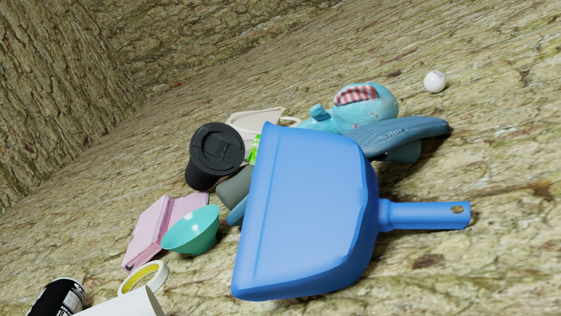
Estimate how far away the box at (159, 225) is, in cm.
102.3
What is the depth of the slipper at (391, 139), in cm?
73.7
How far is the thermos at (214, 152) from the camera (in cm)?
101.3
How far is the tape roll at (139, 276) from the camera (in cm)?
86.0
